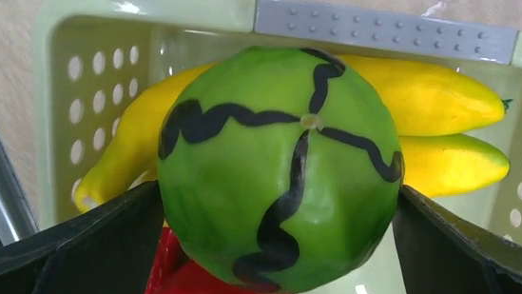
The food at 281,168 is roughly 3 inches across.
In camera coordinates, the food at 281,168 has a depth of 4 inches.
